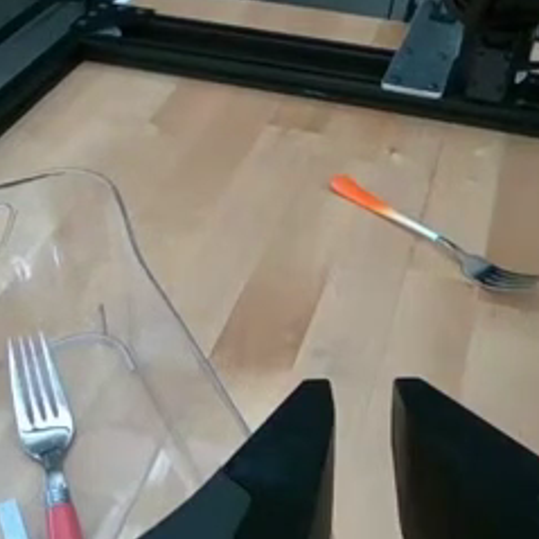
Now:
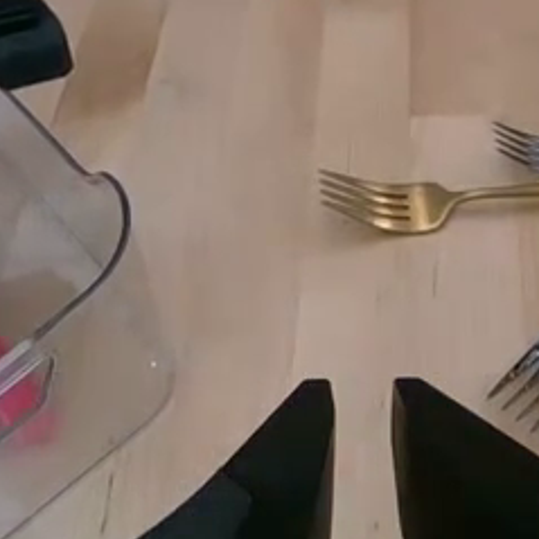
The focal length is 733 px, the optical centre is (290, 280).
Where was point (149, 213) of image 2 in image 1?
hidden
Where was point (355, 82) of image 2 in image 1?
[495, 400]
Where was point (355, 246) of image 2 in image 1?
out of view
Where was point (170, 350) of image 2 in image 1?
out of view
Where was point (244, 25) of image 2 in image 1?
[396, 317]
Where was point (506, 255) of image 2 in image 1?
out of view
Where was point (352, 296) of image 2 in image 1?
out of view
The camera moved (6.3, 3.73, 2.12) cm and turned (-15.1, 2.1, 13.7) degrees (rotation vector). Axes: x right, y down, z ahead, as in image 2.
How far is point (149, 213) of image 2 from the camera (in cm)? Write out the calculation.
Match in image 1: hidden, so can't triangulate
Depth ≈ 34.9 cm
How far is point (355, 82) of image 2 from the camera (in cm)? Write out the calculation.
Match in image 1: (495, 400)
Lens distortion: small
Corrected for the turn = (495, 400) rotated by (15.1, -2.1, -13.7) degrees = (466, 159)
Parallax in x = 466 - 355 = 111 px
Pixels from centre = 466 - 290 = 176 px
Depth = (focal length * move right - pixels from centre * move ahead) / parallax = (733 * 6.3 - 176 * 2.12) / 111 = (4617.9 - 373.12) / 111 = 4244.78 / 111 = 38.2 cm
